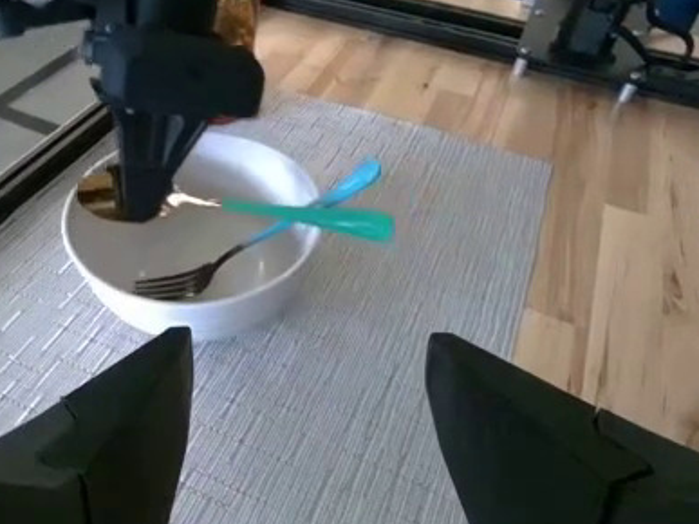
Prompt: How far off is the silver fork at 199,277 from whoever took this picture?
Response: 0.385 meters

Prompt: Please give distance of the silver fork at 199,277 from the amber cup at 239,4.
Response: 0.267 meters

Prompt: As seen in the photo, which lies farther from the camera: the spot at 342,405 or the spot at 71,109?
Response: the spot at 71,109

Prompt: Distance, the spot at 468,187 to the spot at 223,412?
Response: 0.309 meters

